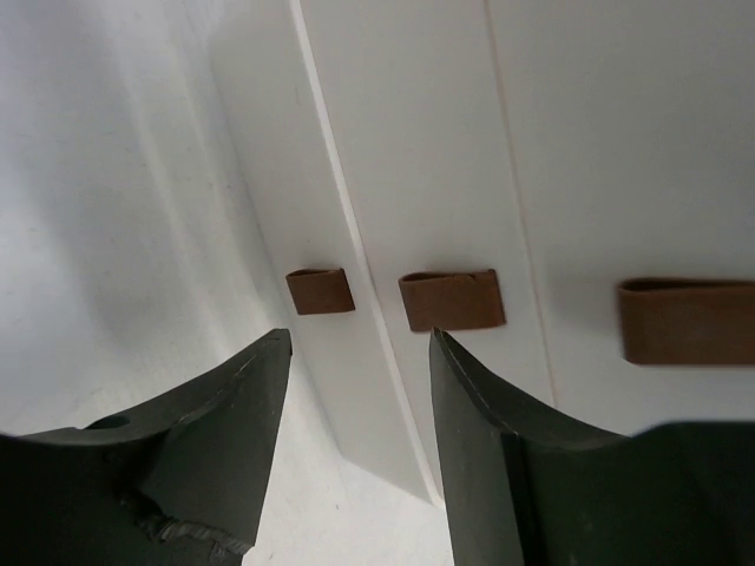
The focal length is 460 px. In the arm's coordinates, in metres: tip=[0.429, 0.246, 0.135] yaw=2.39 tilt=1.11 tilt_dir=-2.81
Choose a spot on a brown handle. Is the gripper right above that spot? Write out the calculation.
Brown handle: at (677, 321)
Spot straight below the gripper: (212, 325)
Error right in the picture ≈ 0.029 m
Error up in the picture ≈ 0.008 m
Picture right, in the arm's axes = (cos(yaw), sin(yaw)) = (cos(2.39), sin(2.39)) = (-0.731, 0.683)
Picture up, in the arm's axes = (-sin(yaw), cos(yaw)) = (-0.683, -0.731)
Move = error right × picture right + error up × picture up = 0.029 × (-0.731, 0.683) + 0.008 × (-0.683, -0.731) = (-0.027, 0.014) m
New position = tip + move = (0.429, 0.246) + (-0.027, 0.014) = (0.402, 0.260) m
Length of the move = √((-0.027)² + 0.014²) = 0.030 m
Lined up (within 0.02 m)? 0.030 ≥ 0.02, so no
